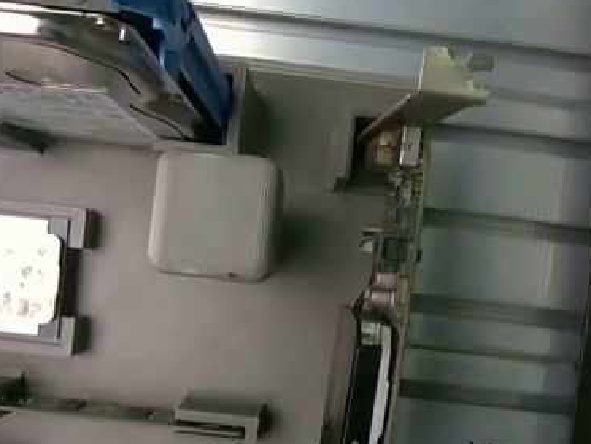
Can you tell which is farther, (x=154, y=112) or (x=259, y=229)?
(x=154, y=112)

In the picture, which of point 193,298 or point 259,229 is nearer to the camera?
point 259,229

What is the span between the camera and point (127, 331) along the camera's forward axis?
283mm

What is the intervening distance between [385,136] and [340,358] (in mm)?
83

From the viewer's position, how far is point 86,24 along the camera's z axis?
143 mm

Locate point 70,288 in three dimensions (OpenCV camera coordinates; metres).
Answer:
(-0.101, 0.030, 0.283)

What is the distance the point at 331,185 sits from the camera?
0.279 meters

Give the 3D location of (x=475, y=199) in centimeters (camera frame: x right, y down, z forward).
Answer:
(8.3, -1.0, 28.8)

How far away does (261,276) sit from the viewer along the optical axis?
14.6 cm

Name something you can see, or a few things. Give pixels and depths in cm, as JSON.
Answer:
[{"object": "gpu", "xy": [363, 424], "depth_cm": 20.3}]

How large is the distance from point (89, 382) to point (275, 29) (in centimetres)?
18.2

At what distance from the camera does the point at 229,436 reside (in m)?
0.258

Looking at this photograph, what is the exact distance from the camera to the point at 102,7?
13.9 centimetres

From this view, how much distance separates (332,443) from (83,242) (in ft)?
0.457

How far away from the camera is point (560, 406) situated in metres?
0.280

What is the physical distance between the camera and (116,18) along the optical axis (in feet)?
0.463

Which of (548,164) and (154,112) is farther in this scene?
(548,164)

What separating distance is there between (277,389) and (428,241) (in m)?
0.097
